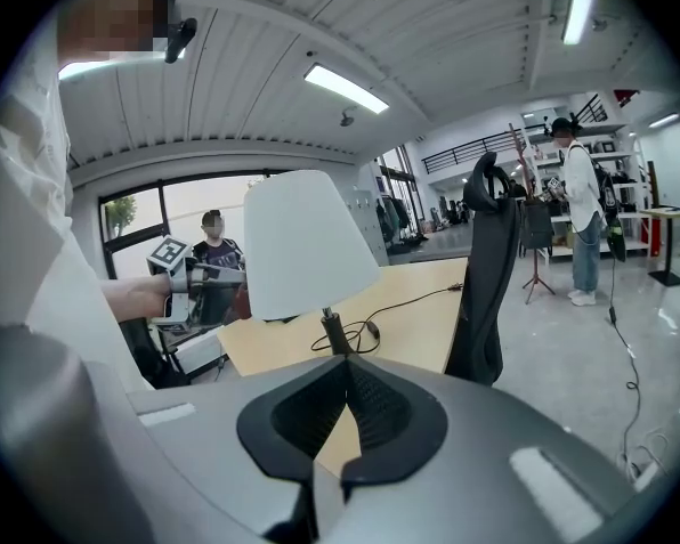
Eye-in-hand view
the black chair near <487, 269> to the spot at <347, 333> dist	437 mm
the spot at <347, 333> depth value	470 mm
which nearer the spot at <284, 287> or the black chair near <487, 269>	the spot at <284, 287>
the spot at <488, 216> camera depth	415 mm
